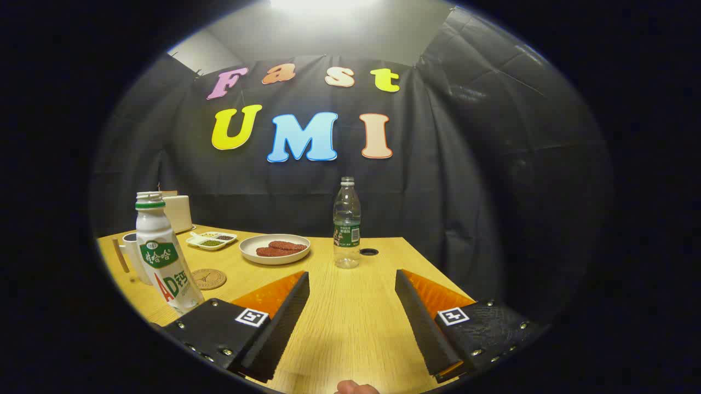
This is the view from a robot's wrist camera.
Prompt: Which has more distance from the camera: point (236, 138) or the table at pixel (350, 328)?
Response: point (236, 138)

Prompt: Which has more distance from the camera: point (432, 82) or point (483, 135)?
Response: point (432, 82)

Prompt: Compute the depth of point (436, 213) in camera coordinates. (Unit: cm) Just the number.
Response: 78.0

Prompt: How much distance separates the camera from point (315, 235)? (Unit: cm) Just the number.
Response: 77.3

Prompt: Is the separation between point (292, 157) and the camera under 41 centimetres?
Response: no

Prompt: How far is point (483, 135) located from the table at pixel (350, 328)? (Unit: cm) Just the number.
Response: 99.5

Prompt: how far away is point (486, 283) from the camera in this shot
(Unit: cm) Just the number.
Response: 65.8

